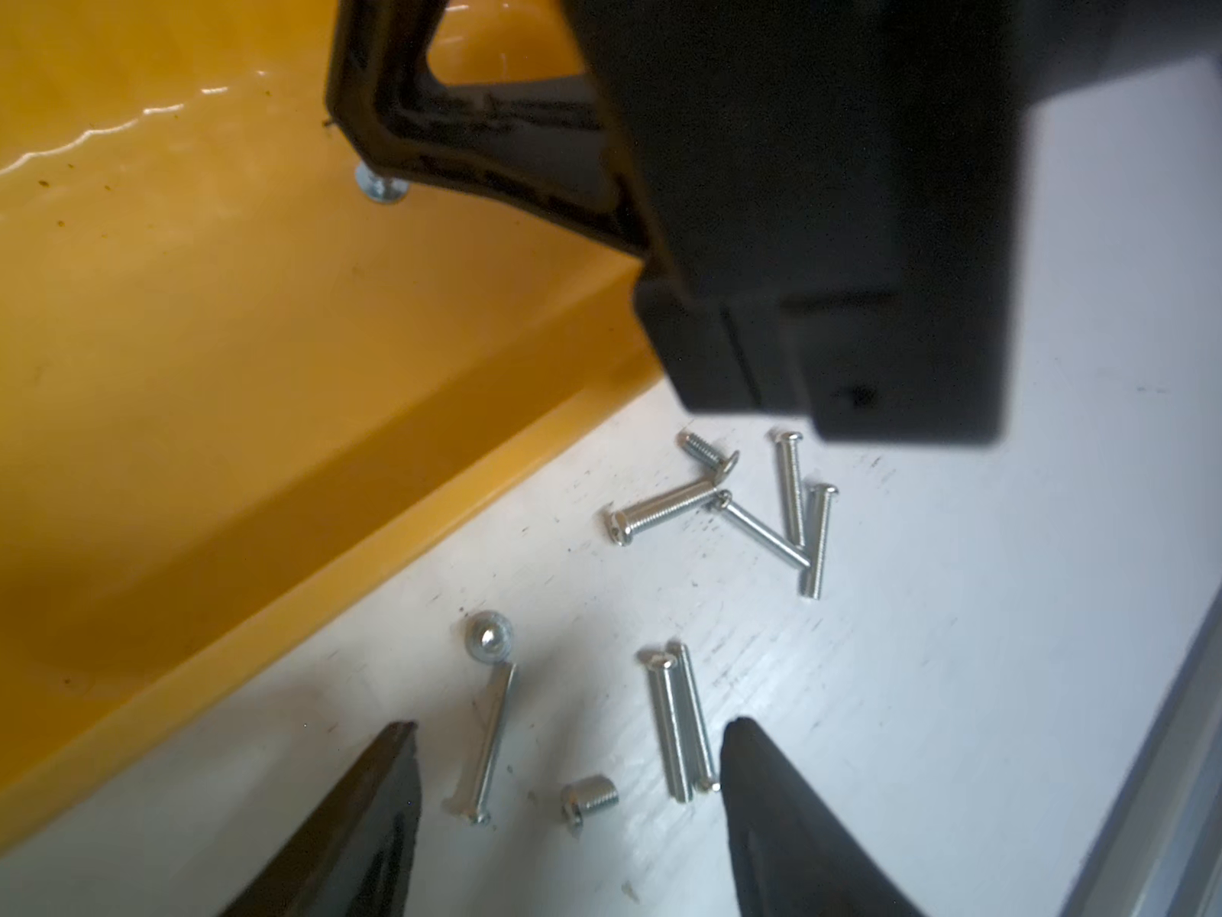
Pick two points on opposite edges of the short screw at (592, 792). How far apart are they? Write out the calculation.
Real span ~ 1.3 cm
Edges: (563, 814), (610, 780)
Span in the image = sqrt((610 - 563)**2 + (814 - 780)**2) = 58 px
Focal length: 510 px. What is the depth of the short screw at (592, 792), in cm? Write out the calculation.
Distance from the camera = focal length * real span / span in the image = 510 * 1.3 / 58 = 11.4 cm
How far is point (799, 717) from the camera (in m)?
0.140
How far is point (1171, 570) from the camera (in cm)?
17.9
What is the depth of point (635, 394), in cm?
8.3
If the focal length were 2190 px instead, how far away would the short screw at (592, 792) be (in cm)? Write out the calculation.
Distance from the camera = focal length * real span / span in the image = 2190 * 1.3 / 58 = 49.1 cm
